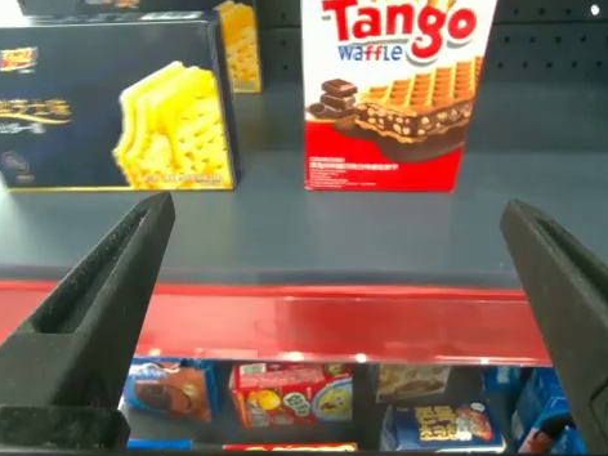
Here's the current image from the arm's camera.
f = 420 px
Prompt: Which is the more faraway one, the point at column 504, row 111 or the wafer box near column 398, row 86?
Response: My answer is the point at column 504, row 111.

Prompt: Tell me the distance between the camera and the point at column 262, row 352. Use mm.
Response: Its depth is about 225 mm.

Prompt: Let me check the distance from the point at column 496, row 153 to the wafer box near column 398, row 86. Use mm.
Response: They're about 131 mm apart.

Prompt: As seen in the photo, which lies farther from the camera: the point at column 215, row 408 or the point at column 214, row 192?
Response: The point at column 215, row 408 is further.

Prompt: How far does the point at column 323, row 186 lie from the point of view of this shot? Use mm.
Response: About 277 mm.

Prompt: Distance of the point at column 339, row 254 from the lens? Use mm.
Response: About 232 mm.

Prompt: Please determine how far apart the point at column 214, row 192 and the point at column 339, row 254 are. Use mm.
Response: Close to 103 mm.

